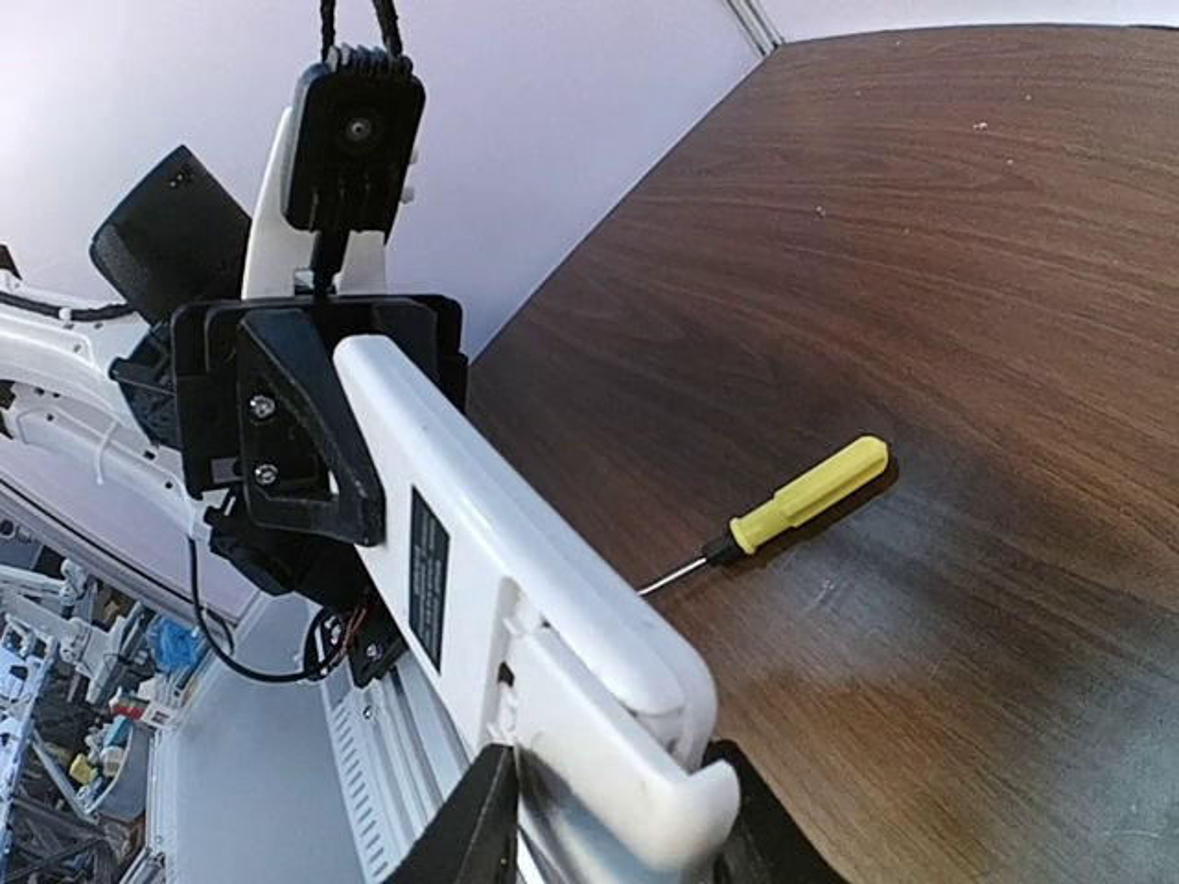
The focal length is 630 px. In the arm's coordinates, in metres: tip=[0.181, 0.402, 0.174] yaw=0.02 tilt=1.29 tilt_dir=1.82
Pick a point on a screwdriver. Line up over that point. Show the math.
Screwdriver: at (861, 461)
Going straight down, the gripper lands at: (608, 773)
Gap right in the image ≈ 0.035 m
Gap up in the image ≈ 0.154 m
Image right, in the arm's axes = (cos(yaw), sin(yaw)) = (cos(0.02), sin(0.02)) = (1.000, 0.020)
Image up, in the arm's axes = (-sin(yaw), cos(yaw)) = (-0.020, 1.000)
Move = gap right × image right + gap up × image up = 0.035 × (1.000, 0.020) + 0.154 × (-0.020, 1.000) = (0.032, 0.155) m
Target = tip + move = (0.181, 0.402) + (0.032, 0.155) = (0.213, 0.557) m
Length of the move = √(0.032² + 0.155²) = 0.158 m
Lined up before the move (within 0.02 m)? 0.158 ≥ 0.02, so no
